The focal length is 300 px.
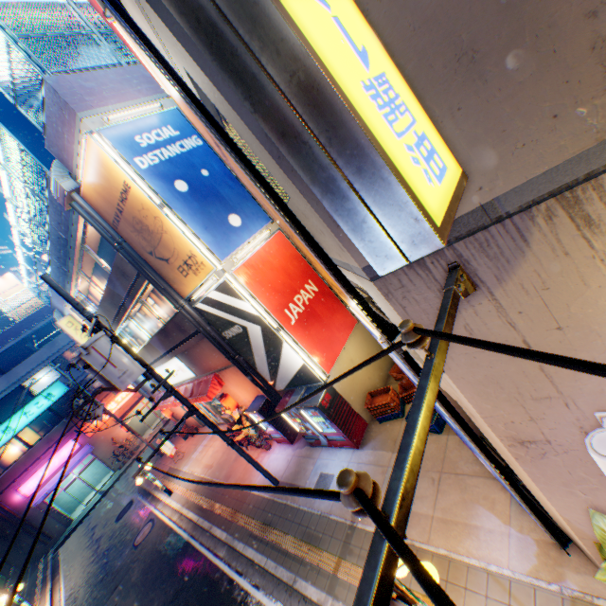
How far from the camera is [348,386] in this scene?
32.7ft

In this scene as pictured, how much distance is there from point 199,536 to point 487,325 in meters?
14.3

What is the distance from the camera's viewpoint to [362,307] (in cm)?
349

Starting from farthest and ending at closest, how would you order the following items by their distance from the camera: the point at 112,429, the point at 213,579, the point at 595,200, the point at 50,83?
the point at 112,429 → the point at 213,579 → the point at 50,83 → the point at 595,200

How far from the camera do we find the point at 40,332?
2836cm

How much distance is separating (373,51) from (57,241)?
51.9ft

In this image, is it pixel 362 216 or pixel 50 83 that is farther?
pixel 50 83

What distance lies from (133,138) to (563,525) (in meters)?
11.5

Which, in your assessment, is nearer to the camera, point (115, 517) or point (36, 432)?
point (115, 517)

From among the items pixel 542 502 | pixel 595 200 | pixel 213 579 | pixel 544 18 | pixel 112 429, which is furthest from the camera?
pixel 112 429

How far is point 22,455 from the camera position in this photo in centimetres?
2484

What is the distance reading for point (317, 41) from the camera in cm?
126

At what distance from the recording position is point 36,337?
28.1m

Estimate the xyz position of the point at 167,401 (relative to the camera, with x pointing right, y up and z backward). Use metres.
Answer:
(-8.23, -5.99, -18.34)

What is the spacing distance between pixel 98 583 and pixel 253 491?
1089 centimetres

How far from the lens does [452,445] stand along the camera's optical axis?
24.3 ft

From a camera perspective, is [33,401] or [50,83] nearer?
[50,83]

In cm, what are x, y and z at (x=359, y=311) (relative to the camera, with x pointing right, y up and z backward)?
(76, -12, -407)

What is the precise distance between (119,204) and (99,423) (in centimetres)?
2812

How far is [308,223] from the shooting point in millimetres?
3723

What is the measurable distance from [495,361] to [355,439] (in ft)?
25.2

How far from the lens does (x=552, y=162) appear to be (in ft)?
5.64

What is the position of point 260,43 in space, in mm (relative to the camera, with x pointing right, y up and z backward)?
(-171, 1056, -1231)
